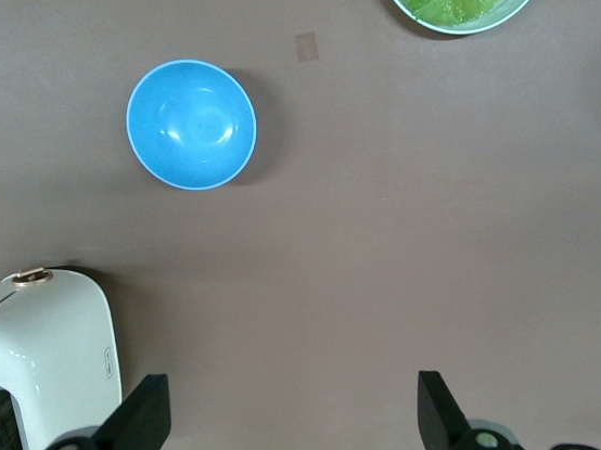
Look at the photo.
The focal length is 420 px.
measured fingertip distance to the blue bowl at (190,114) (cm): 38.5
